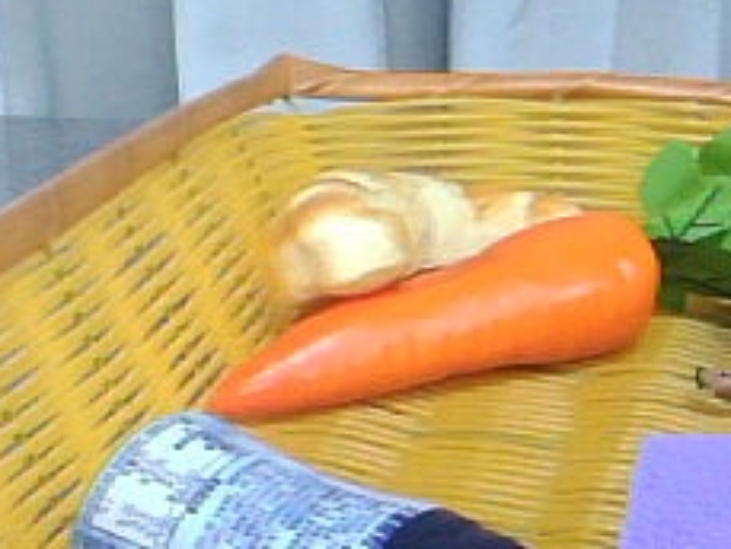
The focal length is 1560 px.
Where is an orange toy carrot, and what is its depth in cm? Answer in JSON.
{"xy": [563, 292], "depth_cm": 44.2}
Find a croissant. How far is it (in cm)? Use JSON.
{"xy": [359, 231], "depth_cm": 43.5}
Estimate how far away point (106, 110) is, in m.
0.80
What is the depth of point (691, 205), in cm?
48.7
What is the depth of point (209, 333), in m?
0.43
